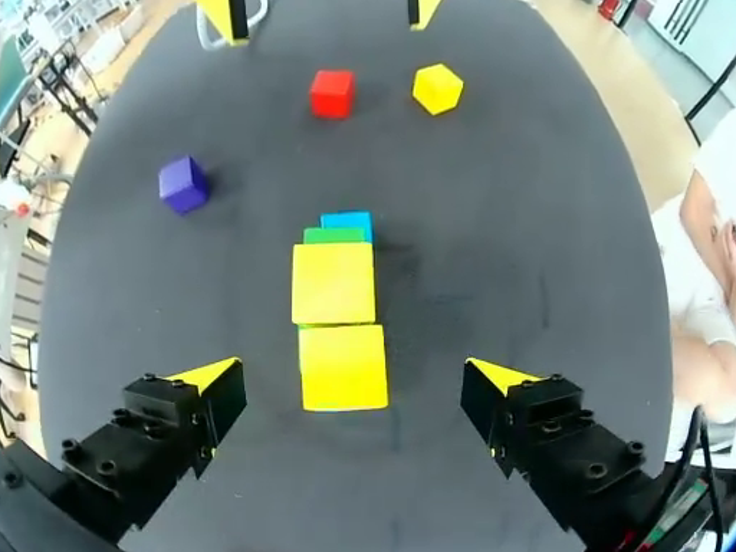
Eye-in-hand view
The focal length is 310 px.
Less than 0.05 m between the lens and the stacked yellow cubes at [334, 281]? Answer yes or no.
No.

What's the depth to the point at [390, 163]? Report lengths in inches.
8.9 in.

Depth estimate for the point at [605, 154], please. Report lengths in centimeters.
23.7 cm.

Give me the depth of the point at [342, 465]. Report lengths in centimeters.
17.1 cm.

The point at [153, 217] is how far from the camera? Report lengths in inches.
8.3 in.

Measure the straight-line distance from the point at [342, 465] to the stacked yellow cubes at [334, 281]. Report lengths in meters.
0.136 m.

